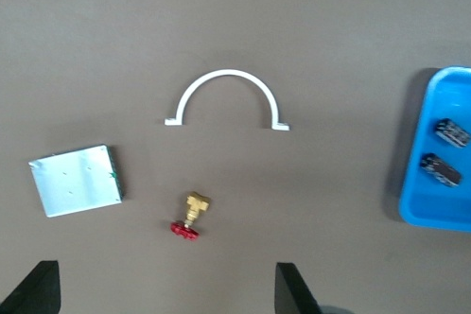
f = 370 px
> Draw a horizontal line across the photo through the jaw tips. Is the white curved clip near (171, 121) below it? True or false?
False.
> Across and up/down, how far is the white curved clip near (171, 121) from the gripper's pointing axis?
Left: 2.0 cm; up: 6.1 cm.
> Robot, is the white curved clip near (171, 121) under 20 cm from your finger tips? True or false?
False.
